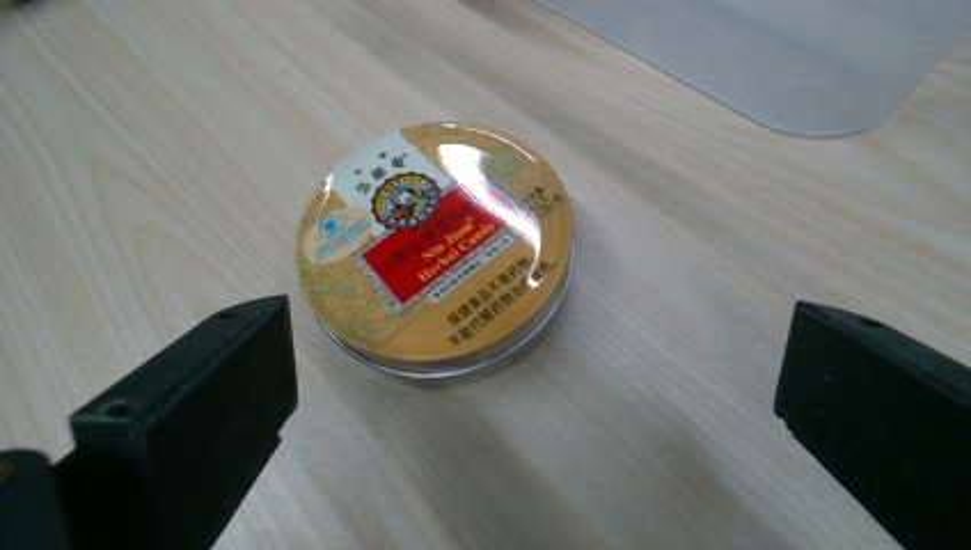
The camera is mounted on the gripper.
the round candy tin at x=436, y=232 measured width (cm)	6.8
the round candy tin at x=436, y=232 z-depth (cm)	12.3
